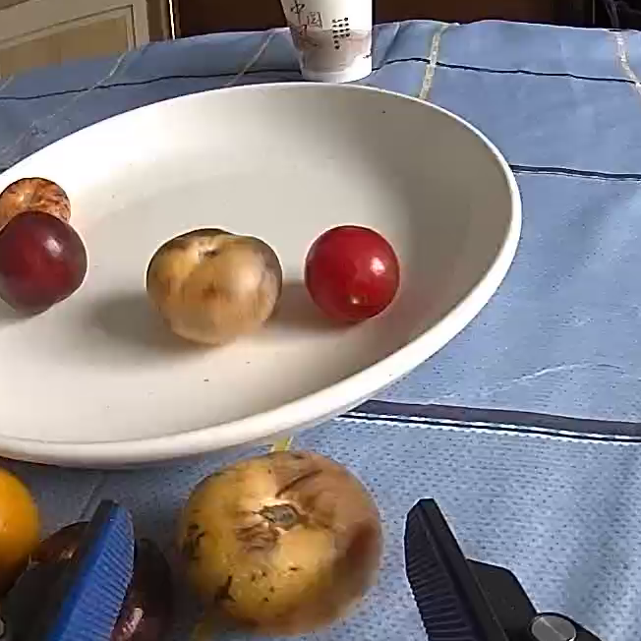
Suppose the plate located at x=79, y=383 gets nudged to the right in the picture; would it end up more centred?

yes

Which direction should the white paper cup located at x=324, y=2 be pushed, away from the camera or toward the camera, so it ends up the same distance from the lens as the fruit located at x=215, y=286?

toward the camera

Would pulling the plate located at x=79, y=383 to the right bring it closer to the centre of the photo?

yes

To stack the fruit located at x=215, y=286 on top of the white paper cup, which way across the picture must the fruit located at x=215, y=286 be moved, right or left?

right

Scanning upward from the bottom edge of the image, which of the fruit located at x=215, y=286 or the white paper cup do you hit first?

the fruit

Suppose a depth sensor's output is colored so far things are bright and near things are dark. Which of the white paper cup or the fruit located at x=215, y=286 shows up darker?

the fruit

